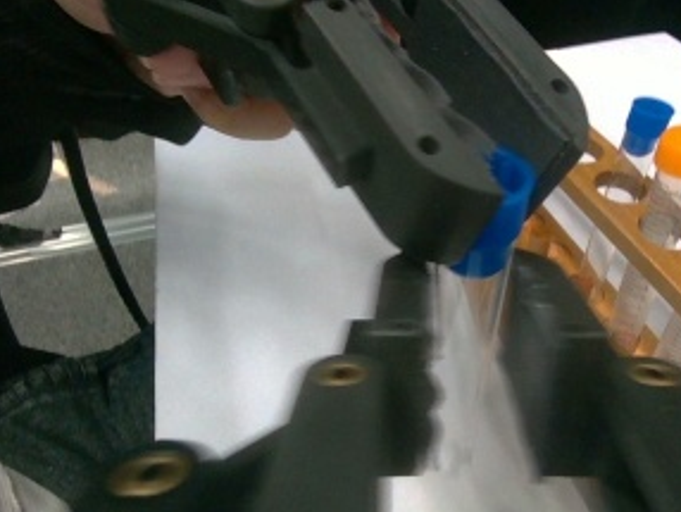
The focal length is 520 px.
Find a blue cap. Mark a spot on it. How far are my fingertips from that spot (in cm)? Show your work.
Where the fingertips would meet: pixel (456, 296), depth ~ 11.2 cm
Blue cap: pixel (648, 117), depth ~ 20.1 cm
Ahead = object depth - fingertip depth = 20.1 - 11.2 = 8.9 cm
Right of the fingertips ~ 8.2 cm
Down from the fingertips ~ -6.4 cm
Straight-line distance = sqrt(ahead**2 + right**2 + down**2) = sqrt(8.9**2 + 8.2**2 + (-6.4)**2) = 13.7 cm
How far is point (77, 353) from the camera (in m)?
1.043
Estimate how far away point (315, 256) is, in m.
0.318
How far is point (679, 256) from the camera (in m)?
0.199
